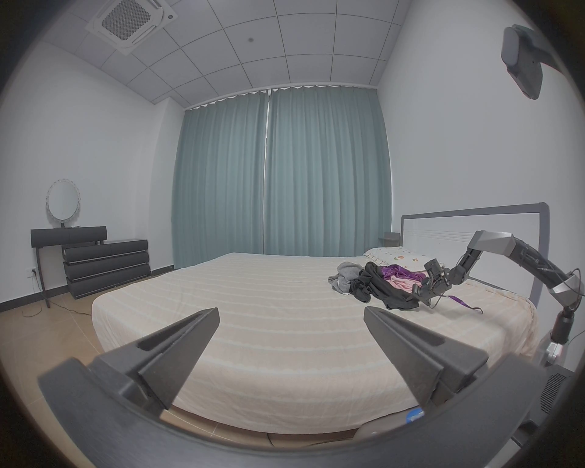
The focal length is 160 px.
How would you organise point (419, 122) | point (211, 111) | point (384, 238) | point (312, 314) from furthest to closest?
1. point (211, 111)
2. point (384, 238)
3. point (419, 122)
4. point (312, 314)

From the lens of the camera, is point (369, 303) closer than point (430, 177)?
Yes

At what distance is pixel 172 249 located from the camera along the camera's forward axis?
88.83 inches

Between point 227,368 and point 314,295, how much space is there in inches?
19.67

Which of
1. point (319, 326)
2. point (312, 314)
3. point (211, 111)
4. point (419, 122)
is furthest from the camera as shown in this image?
point (211, 111)

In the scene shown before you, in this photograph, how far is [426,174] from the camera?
1.117 m

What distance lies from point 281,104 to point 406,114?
5.512 feet

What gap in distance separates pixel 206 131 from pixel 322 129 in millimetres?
1826

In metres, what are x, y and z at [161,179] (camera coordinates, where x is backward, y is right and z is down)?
(-1.936, -2.027, -0.855)

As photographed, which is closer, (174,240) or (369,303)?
(369,303)

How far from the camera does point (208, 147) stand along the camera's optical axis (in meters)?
2.087

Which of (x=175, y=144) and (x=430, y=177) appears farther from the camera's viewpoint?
(x=175, y=144)

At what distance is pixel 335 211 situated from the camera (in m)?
1.934

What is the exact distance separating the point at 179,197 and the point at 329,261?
244.7cm

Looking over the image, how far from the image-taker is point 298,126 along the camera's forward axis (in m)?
1.919

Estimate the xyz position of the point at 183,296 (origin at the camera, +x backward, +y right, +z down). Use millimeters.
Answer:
(-613, -498, 286)

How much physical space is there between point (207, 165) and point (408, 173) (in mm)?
2652

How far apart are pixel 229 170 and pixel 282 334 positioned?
2200 millimetres

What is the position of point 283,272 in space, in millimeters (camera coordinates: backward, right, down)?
(-1079, -59, 266)

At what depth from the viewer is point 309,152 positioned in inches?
75.85

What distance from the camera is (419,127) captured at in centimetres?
106.7

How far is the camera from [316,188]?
6.388 feet

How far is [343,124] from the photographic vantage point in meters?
1.846
